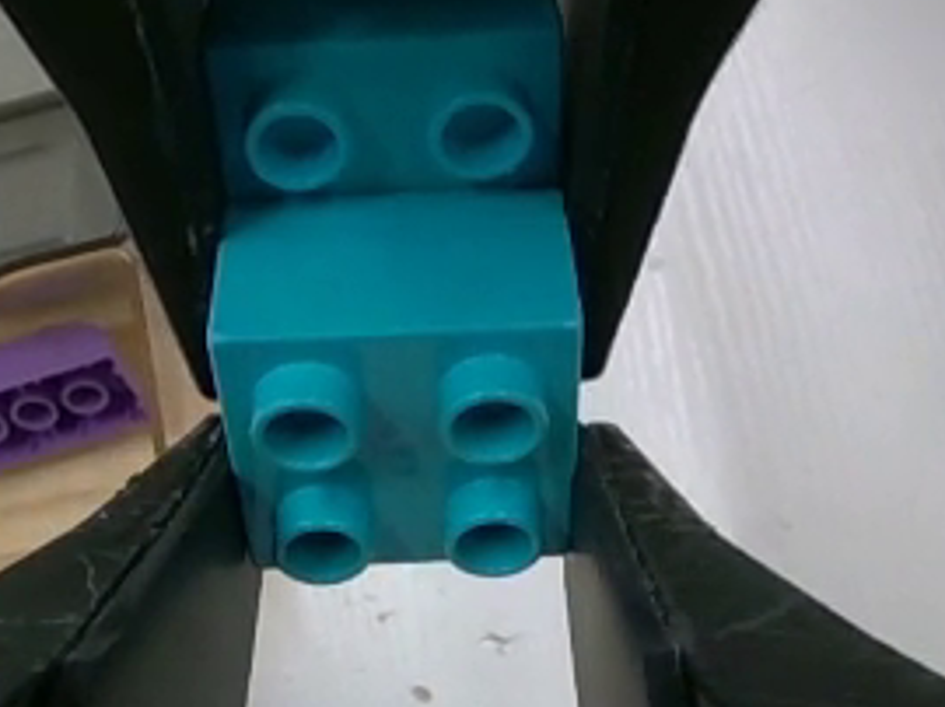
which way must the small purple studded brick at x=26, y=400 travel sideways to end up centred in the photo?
Right.
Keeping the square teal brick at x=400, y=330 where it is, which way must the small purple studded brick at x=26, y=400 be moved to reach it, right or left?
Right.
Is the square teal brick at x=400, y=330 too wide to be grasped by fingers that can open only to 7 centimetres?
No.
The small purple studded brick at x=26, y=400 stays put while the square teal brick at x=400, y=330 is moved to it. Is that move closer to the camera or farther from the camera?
Farther.
